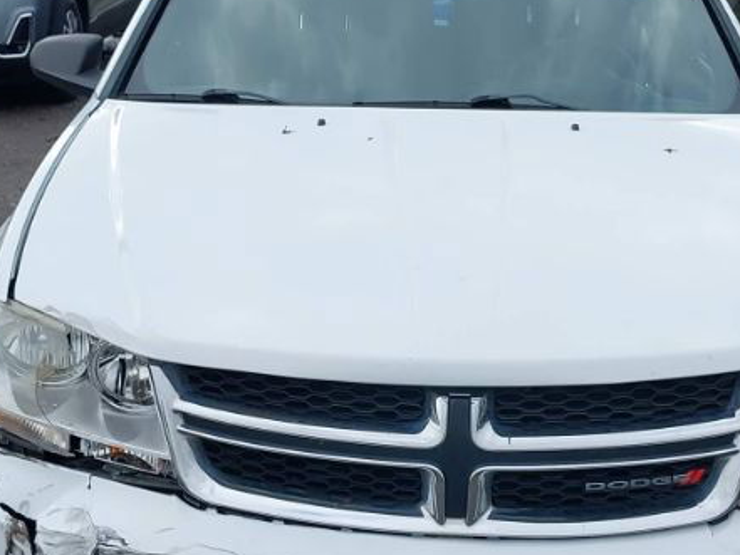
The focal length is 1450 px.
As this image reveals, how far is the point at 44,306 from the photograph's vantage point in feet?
8.75

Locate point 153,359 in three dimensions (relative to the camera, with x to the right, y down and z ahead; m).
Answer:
(-0.37, 0.14, 2.49)

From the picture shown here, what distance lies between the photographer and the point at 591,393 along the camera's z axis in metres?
2.43

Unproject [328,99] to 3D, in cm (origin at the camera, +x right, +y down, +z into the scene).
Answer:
(-10, -44, 367)

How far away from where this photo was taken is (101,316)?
2.59m

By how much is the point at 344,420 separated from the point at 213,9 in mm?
1898

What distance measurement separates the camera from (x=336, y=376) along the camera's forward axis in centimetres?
240

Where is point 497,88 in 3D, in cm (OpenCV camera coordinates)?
(33, -48, 372)

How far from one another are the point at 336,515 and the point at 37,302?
2.35ft

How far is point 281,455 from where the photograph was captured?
2429mm

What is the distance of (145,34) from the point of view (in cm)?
394

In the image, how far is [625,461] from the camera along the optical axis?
240cm

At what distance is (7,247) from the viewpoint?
9.65 ft

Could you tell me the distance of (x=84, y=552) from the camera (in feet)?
7.91
